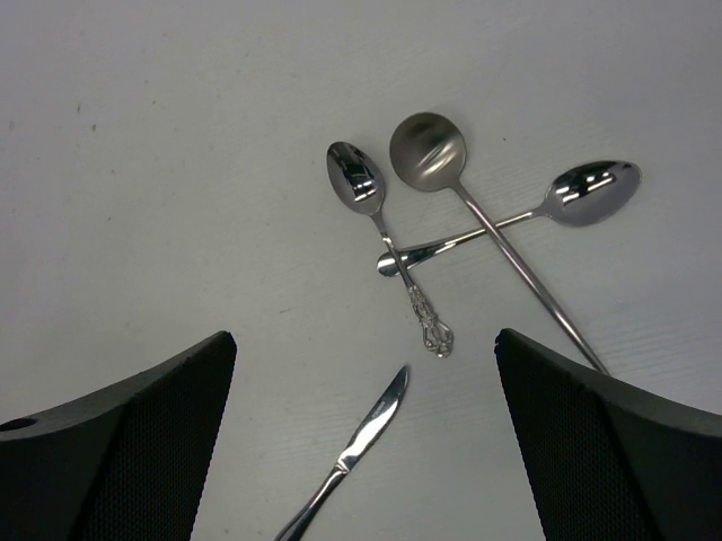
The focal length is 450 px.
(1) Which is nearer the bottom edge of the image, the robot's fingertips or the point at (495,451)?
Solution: the point at (495,451)
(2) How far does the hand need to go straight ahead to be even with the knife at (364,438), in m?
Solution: 0.03
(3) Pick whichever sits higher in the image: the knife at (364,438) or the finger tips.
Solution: the finger tips
